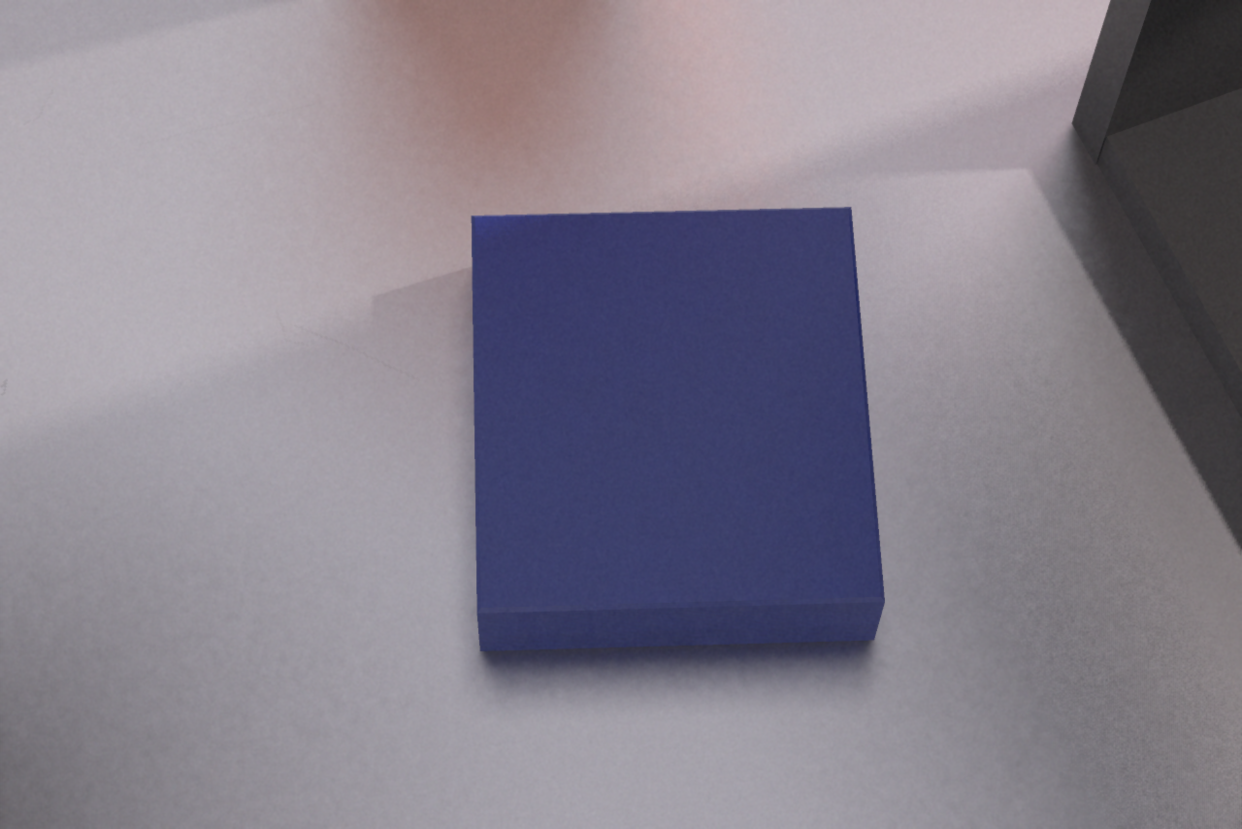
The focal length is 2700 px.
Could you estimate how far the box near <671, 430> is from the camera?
536 millimetres
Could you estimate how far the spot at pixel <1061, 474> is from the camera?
557 millimetres
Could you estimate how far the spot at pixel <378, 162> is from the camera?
587 millimetres
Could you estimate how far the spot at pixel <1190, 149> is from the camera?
579 millimetres
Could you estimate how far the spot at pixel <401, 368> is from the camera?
565 millimetres
